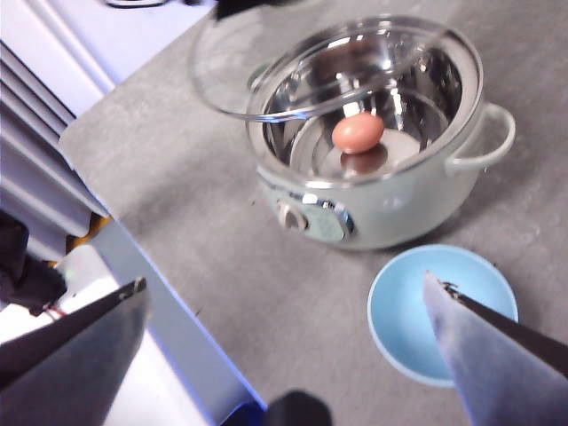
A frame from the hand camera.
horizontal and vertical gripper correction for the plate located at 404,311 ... Right 110mm, then down 159mm
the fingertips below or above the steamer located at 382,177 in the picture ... Below
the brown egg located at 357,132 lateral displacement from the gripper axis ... Right 72mm
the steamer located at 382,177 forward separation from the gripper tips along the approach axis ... 209mm
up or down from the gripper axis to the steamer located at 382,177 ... Down
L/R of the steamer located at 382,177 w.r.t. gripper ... Right
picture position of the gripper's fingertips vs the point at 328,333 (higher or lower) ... Higher
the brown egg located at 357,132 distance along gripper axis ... 319mm
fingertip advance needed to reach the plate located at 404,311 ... 213mm
